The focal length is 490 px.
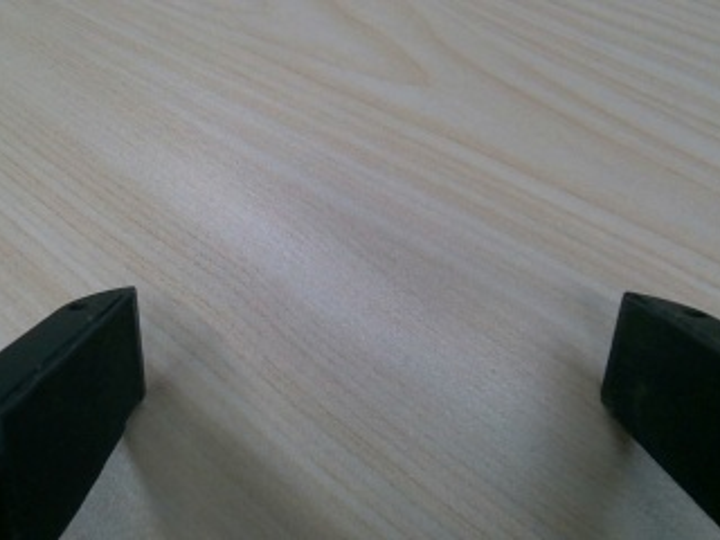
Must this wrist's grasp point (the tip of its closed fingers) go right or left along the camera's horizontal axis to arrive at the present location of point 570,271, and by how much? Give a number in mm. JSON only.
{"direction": "right", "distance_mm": 47}

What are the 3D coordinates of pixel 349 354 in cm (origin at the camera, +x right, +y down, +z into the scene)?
(-0.2, 1.7, 10.1)

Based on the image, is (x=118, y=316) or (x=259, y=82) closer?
(x=118, y=316)

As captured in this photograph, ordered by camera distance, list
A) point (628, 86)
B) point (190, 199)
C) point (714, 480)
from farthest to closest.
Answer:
1. point (628, 86)
2. point (190, 199)
3. point (714, 480)

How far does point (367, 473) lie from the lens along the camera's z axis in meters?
0.091

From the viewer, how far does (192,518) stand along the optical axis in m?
0.085

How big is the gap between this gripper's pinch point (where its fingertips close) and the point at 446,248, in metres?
0.023

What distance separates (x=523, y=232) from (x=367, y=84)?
0.196 feet

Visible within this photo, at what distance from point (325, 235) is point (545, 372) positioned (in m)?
0.055

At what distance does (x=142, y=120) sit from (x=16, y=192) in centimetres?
3.6

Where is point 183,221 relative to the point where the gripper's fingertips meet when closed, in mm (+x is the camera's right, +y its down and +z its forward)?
(-42, -18, 1)

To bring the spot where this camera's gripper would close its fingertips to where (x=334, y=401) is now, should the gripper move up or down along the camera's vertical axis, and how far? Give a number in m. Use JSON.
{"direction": "down", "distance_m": 0.020}

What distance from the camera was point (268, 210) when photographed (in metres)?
0.116

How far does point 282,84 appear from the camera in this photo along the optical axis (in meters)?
0.136

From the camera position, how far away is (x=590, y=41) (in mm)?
151

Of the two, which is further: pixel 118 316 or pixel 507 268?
pixel 507 268

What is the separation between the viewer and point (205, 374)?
0.320 ft

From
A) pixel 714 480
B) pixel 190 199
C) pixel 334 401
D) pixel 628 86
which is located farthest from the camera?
pixel 628 86

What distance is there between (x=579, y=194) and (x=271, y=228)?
0.075 metres

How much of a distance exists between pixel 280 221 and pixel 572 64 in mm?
98

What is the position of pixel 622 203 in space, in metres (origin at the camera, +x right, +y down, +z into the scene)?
(0.063, -0.016, 0.123)

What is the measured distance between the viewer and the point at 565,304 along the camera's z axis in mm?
110

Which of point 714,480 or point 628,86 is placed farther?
point 628,86

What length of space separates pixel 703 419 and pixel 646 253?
0.056 m

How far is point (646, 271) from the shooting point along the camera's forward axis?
115 mm

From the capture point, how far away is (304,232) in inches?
4.49

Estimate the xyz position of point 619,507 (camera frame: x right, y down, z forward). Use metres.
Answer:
(0.047, 0.043, 0.091)
